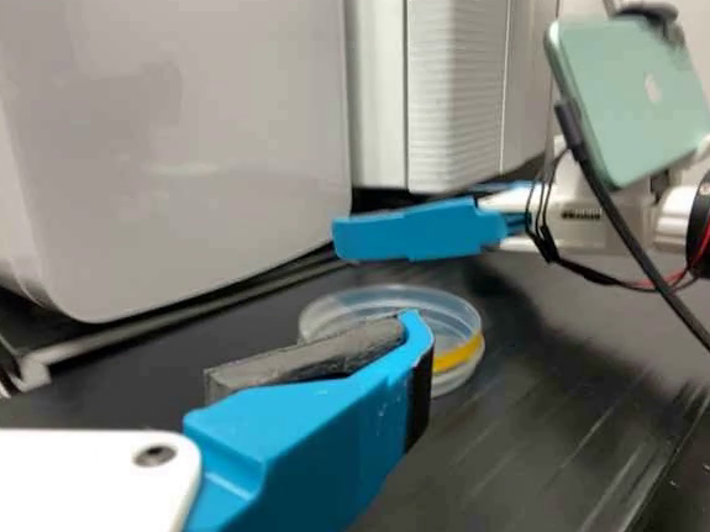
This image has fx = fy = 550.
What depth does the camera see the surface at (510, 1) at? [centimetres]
Around 52.9 centimetres.

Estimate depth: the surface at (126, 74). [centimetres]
Around 30.1 centimetres.

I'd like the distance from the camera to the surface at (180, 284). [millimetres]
Around 355 millimetres.

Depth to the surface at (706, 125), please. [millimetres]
Around 321 millimetres.

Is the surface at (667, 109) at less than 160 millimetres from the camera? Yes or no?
No.

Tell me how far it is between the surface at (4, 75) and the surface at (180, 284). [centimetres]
Around 15.2 centimetres.

